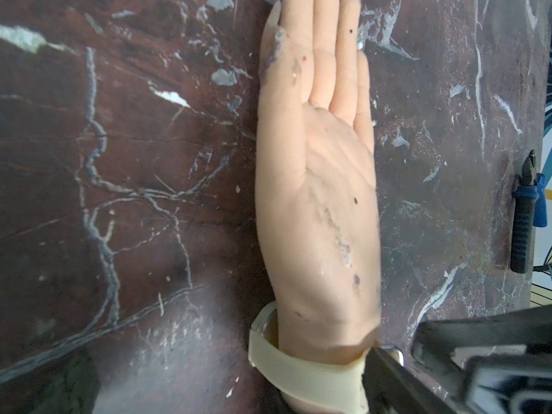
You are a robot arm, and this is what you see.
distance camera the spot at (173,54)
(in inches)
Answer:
4.1
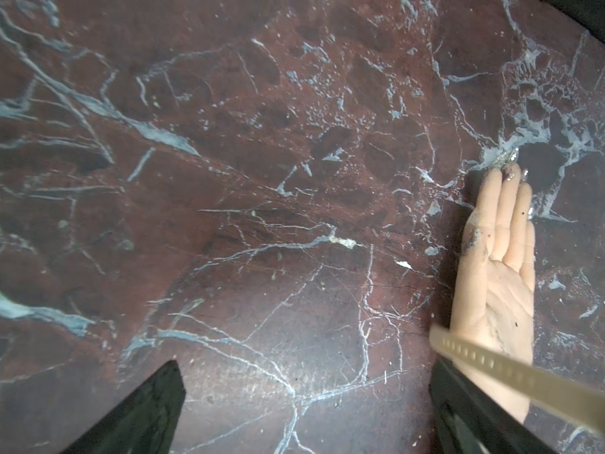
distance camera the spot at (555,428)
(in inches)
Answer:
9.7
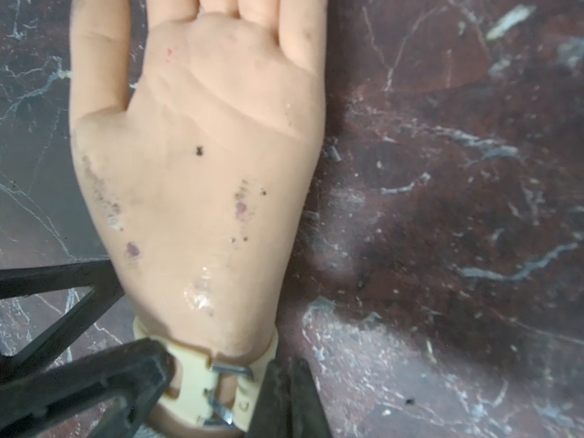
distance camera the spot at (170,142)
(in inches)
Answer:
3.8
